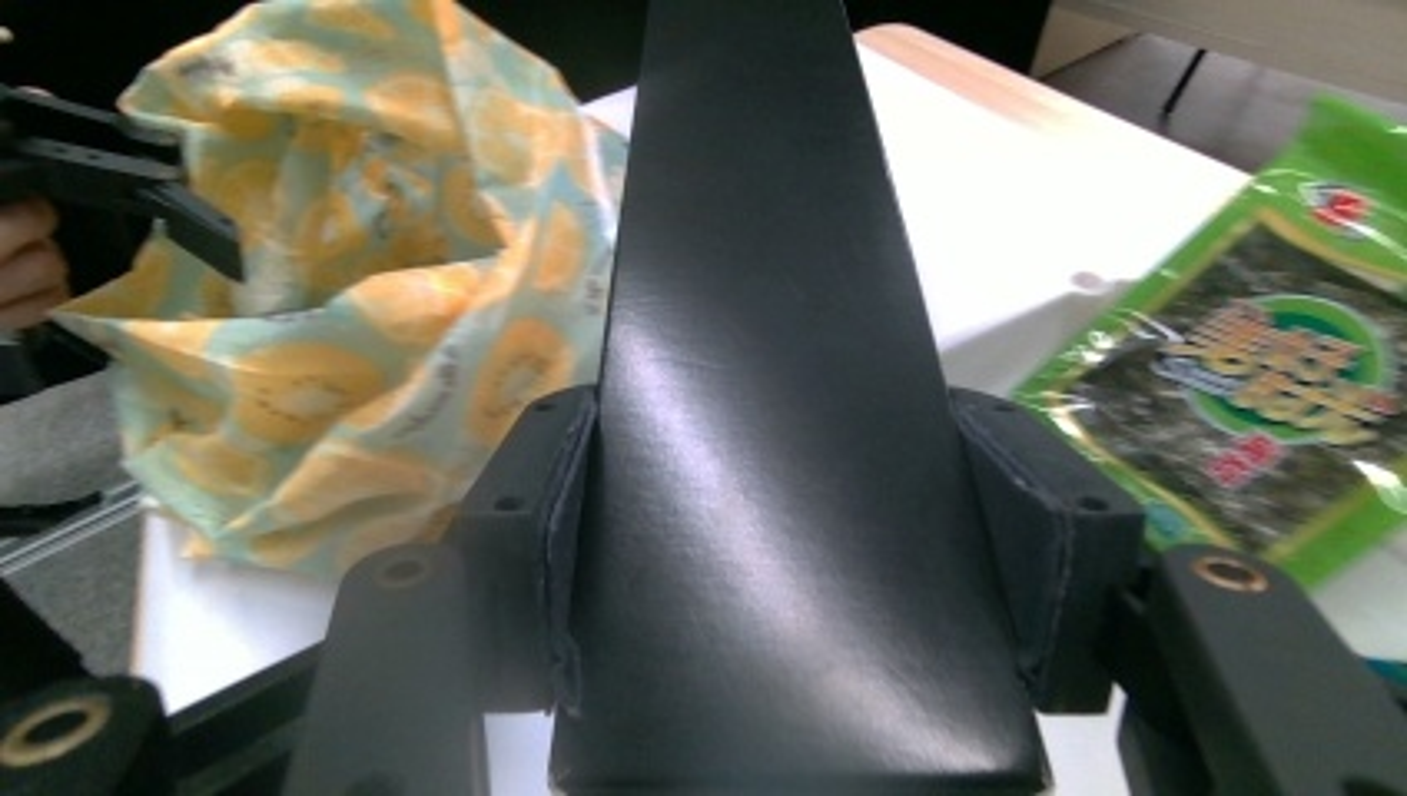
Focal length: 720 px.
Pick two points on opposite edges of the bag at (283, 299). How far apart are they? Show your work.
Actual span ≈ 22.0 cm
Edge pixels: (123, 440), (547, 68)
Apparent span = √((547 - 123)² + (440 - 68)²) = 564 px
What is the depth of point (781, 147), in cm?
16.2
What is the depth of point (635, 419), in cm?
9.6
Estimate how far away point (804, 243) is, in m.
0.13
